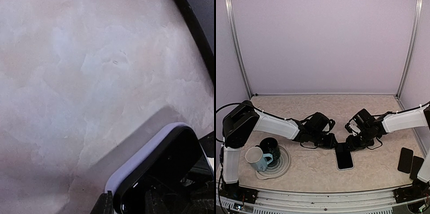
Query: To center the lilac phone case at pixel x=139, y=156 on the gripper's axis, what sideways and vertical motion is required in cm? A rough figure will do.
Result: 1 to the right and 1 up
